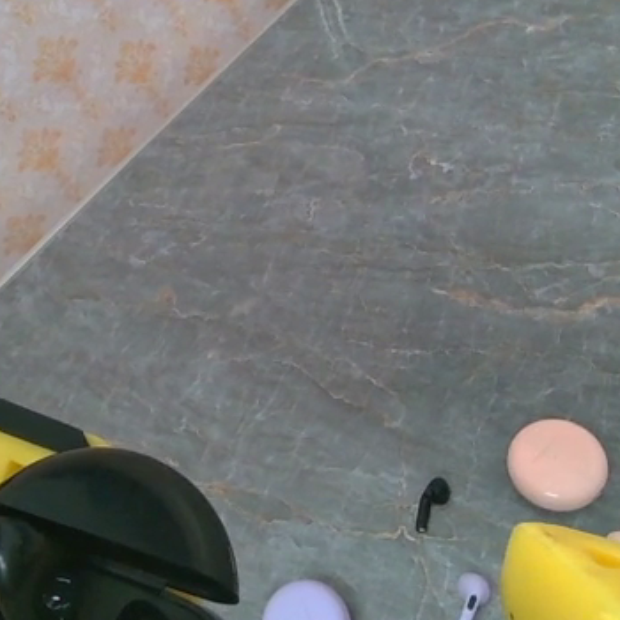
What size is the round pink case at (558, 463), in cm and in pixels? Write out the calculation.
True span: about 4.9 cm
Edge pixels: (558, 418), (558, 511)
Apparent span = 511 - 418 = 93 px
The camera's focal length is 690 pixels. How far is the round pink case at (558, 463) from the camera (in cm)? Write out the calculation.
Depth = focal length * true span / apparent span = 690 * 4.9 / 93 = 36.4 cm
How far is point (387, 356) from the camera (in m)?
0.464
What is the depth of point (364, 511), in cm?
41.1
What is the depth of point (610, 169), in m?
0.480
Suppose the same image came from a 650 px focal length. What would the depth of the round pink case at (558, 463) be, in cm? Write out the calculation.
Depth = focal length * true span / apparent span = 650 * 4.9 / 93 = 34.2 cm
